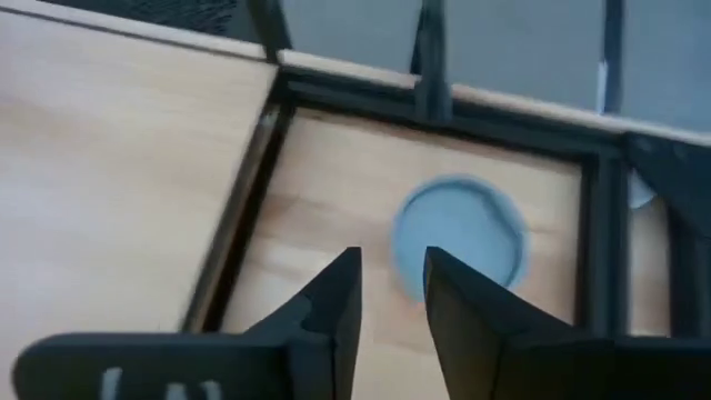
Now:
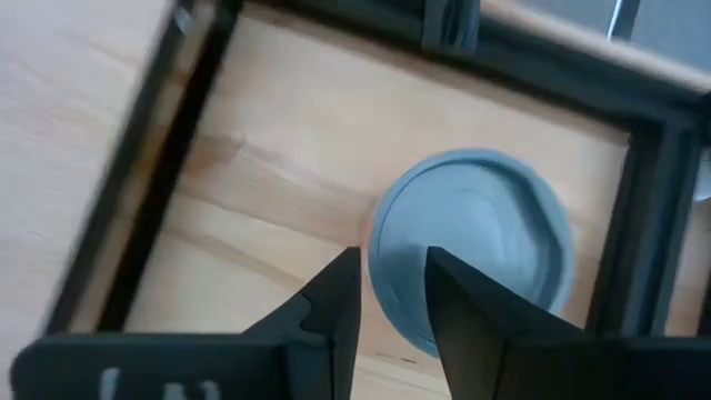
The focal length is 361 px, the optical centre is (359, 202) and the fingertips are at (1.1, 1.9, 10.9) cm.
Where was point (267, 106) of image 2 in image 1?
[314, 171]
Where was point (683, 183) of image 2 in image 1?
[619, 196]
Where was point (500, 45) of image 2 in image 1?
[470, 115]
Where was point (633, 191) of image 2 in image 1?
[588, 207]
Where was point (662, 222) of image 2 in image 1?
[610, 226]
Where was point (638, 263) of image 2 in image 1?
[597, 258]
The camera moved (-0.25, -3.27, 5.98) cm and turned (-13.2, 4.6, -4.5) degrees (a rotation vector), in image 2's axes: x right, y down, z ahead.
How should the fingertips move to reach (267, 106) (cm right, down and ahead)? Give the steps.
Match in image 1: (314, 171)
Lens distortion: small
With the camera's turn undone = (314, 171) rotated by (13.2, -4.6, 4.5) degrees = (287, 78)
Parallax in y = 78 − 106 = -28 px
Pixels from centre = 78 − 202 = -124 px
Depth = (focal length × move down − pixels from centre × move ahead) ÷ parallax = (361 × (-3.27) − (-124) × 5.98) ÷ (-28) = (-1180.47 − (-741.52)) ÷ (-28) = -438.95 ÷ (-28) = 15.7 cm
Right of the camera = (x − centre x) × depth ÷ focal length = (267 − 359) × 15.7 ÷ 361 = -4.0 cm
Down from the camera = (y − centre y) × depth ÷ focal length = (106 − 202) × 15.7 ÷ 361 = -4.2 cm
From the fingertips = (right, down, depth) − fingertips = (-4.0, -4.2, 15.7) − (1.1, 1.9, 10.9) = (-5.1, -6.1, 4.8) cm
Between the fingers? no
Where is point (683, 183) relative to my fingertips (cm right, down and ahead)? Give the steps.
Match in image 1: (619, 196)
Lens distortion: small
With the camera's turn undone = (619, 196) rotated by (13.2, -4.6, 4.5) degrees = (586, 133)
Parallax in x = 586 − 683 = -97 px
Pixels from centre = 586 − 359 = 227 px
Depth = (focal length × move right − pixels from centre × move ahead) ÷ parallax = (361 × (-0.25) − 227 × 5.98) ÷ (-97) = (-90.25 − 1357.46) ÷ (-97) = -1447.71 ÷ (-97) = 14.9 cm
Right of the camera ≈ 13.6 cm
Down from the camera ≈ -0.8 cm
From the fingertips = (right, down, depth) − fingertips = (13.6, -0.8, 14.9) − (1.1, 1.9, 10.9) = (12.5, -2.7, 4.0) cm
Between the fingers? no
